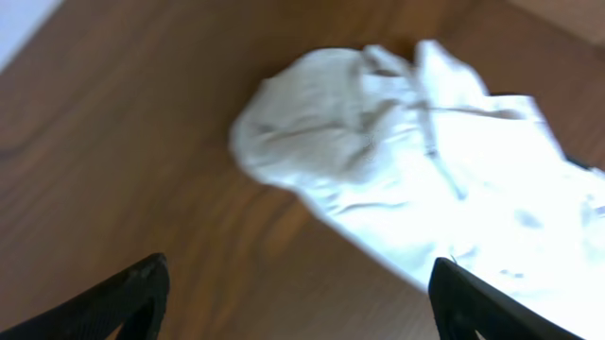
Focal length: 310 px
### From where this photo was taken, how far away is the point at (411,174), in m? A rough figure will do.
Estimated at 0.21m.

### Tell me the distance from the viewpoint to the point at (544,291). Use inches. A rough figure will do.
Estimated at 8in.

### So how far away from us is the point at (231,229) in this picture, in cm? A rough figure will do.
Close to 24cm.

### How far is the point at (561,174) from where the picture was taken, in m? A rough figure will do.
Estimated at 0.20m.

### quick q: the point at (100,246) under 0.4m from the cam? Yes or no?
Yes

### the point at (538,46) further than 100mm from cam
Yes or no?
Yes

